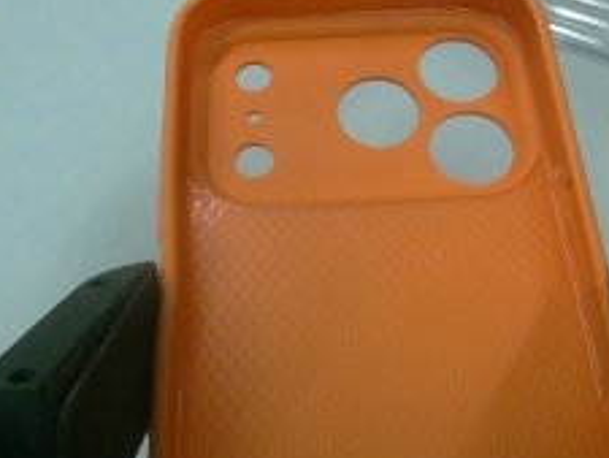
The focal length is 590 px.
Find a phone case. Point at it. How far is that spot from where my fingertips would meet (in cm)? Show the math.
Where the fingertips would meet: at (382, 294), depth ≈ 11.2 cm
Phone case: at (401, 440), depth ≈ 8.1 cm
Ahead = object depth − fingertip depth = 8.1 − 11.2 = -3.1 cm
Right of the fingertips ≈ 0.0 cm
Down from the fingertips ≈ 1.8 cm
Total distance = √(ahead² + right² + down²) = √((-3.1)² + 0.0² + 1.8²) = 3.6 cm
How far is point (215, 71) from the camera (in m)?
0.103
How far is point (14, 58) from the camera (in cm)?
24.0
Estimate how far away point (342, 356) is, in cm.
8.6
